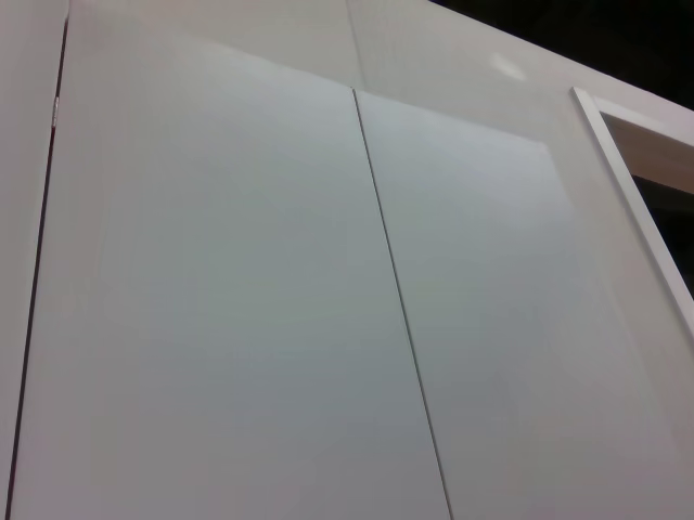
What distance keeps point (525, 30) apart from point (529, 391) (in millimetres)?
3165

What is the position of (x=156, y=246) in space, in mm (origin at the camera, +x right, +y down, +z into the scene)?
(-203, -16, 678)

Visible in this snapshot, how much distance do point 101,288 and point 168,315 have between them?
0.217 feet

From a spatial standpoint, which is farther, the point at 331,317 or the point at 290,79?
the point at 290,79

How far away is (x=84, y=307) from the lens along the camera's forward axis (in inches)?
23.74

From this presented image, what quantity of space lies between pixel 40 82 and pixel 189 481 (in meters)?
0.46

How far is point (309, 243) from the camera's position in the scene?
31.07 inches

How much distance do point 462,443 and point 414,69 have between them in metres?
0.71

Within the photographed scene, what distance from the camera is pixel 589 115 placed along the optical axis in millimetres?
1492

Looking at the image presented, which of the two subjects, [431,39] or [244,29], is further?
[431,39]

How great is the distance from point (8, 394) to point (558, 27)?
143.09 inches

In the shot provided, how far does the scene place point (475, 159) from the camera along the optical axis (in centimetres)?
109.1

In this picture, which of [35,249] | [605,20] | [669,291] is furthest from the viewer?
[605,20]

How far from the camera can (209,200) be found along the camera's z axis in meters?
0.75

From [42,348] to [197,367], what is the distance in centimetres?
13.4

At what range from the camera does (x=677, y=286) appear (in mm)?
1233

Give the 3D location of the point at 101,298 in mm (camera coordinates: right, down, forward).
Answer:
(-236, 34, 616)

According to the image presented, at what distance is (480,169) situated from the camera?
1.08 m

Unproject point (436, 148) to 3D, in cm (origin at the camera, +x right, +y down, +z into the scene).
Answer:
(13.1, -18.0, 105.1)

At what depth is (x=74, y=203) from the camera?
659 millimetres

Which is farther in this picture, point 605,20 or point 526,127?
point 605,20

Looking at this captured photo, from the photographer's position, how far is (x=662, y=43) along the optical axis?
12.358 ft

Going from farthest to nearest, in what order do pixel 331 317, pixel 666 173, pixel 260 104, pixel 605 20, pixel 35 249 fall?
1. pixel 605 20
2. pixel 666 173
3. pixel 260 104
4. pixel 331 317
5. pixel 35 249
